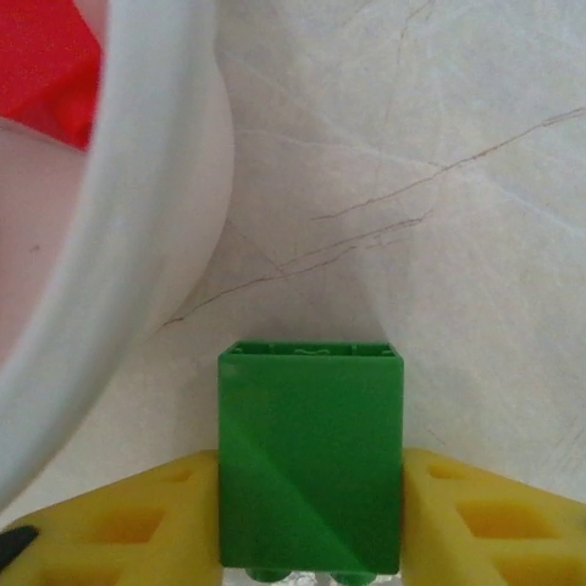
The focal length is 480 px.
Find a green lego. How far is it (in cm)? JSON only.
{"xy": [309, 412], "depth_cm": 8.0}
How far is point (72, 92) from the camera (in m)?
0.064
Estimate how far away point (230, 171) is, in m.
0.093
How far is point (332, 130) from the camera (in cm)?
9.2
